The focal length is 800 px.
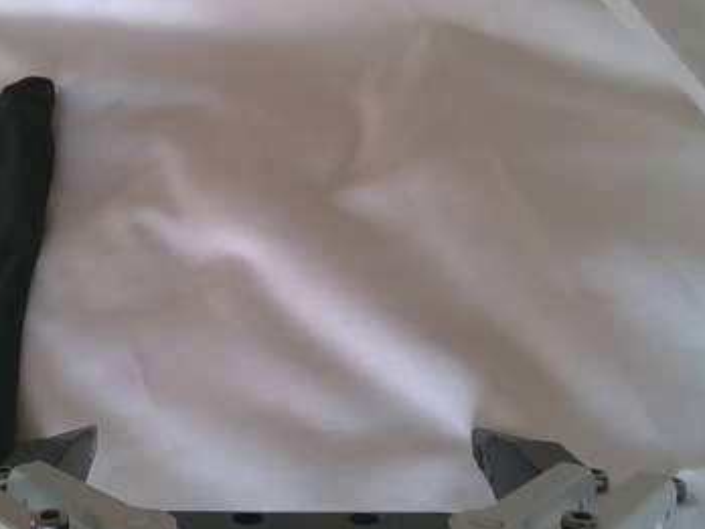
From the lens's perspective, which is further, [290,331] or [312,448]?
[290,331]

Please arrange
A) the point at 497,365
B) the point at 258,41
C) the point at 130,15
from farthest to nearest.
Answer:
the point at 130,15 → the point at 258,41 → the point at 497,365

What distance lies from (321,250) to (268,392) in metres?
0.054

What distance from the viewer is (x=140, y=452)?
26.5 cm

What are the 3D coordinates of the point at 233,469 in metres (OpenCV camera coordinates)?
(-0.037, 0.065, 0.247)

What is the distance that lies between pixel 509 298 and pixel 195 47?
0.231 metres

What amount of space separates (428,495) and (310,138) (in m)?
0.154

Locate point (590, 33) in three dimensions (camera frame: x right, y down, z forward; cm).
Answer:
(8.2, -8.0, 28.7)

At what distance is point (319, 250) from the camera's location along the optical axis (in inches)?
10.96

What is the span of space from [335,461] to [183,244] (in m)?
0.116

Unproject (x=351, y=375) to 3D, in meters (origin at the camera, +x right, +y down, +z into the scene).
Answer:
(-0.001, 0.034, 0.246)

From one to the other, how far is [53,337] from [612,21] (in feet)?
0.783

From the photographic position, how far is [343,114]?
32.0 centimetres

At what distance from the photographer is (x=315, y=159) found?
1.015ft

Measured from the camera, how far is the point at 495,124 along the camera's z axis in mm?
282

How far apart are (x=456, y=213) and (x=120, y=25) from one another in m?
0.262

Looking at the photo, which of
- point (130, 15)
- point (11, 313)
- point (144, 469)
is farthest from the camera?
point (130, 15)

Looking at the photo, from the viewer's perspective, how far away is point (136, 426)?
0.886ft

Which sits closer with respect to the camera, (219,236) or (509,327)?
(509,327)

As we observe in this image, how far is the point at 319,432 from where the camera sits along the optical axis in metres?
0.241

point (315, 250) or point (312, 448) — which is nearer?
point (312, 448)

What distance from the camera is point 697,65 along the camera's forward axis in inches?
9.28

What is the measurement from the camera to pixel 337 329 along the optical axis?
257mm
